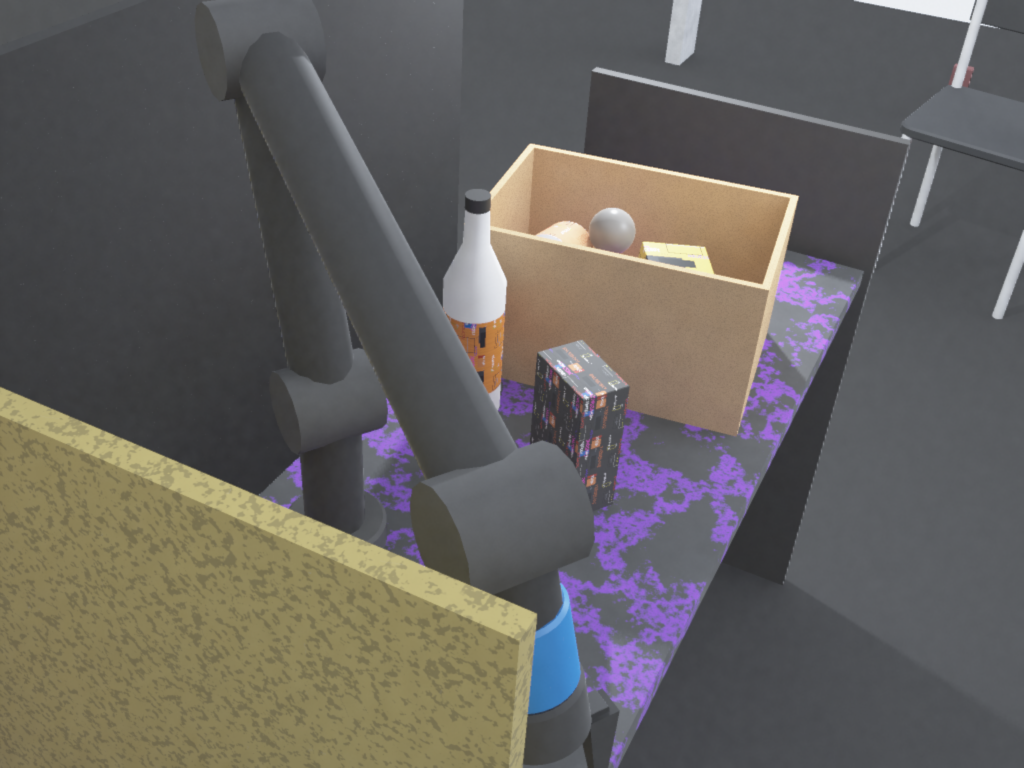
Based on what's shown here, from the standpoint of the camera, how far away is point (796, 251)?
6.056ft

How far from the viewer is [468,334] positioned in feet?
4.371

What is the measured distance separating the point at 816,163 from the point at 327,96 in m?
1.035

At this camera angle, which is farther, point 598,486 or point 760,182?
point 760,182

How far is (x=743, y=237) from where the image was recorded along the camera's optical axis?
5.034ft

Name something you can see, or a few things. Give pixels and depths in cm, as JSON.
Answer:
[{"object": "bottle", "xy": [478, 294], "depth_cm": 130.1}, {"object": "box", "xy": [581, 414], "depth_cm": 118.4}]

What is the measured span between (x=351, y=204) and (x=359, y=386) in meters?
0.278

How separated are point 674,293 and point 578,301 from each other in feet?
0.406

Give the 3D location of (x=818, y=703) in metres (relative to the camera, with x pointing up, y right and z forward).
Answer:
(-0.581, 0.557, 2.012)

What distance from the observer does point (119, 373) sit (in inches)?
54.09

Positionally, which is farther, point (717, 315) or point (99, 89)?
point (717, 315)

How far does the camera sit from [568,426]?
1218 millimetres

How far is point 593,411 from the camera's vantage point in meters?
1.190

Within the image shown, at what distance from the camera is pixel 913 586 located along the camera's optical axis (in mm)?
2259

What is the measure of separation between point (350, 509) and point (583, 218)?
633 mm

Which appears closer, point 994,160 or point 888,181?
point 888,181

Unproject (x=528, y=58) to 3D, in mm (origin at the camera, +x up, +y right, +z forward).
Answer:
(1338, 68, 4547)

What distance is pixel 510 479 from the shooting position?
0.702 meters
